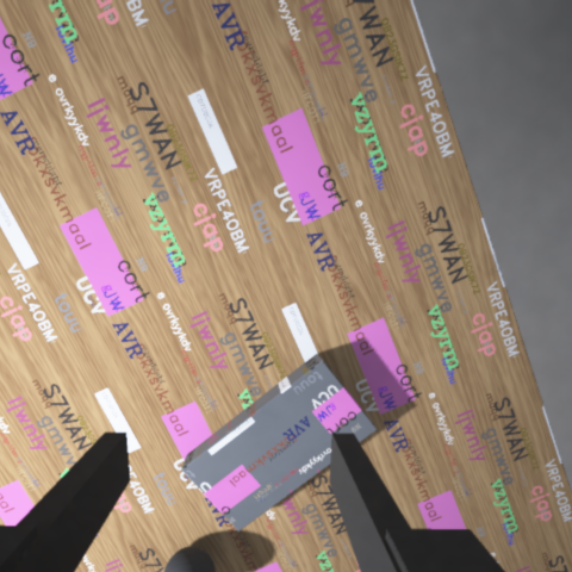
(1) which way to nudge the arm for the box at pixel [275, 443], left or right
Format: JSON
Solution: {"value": "right"}
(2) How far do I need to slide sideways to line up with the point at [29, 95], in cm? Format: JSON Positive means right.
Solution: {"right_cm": -13.8}
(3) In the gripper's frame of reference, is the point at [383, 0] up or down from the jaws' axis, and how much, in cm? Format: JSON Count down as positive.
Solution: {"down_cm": -23.6}
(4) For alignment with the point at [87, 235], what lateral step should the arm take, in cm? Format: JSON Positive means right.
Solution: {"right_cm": -10.7}
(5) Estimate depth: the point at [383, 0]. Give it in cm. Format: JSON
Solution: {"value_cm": 20.2}
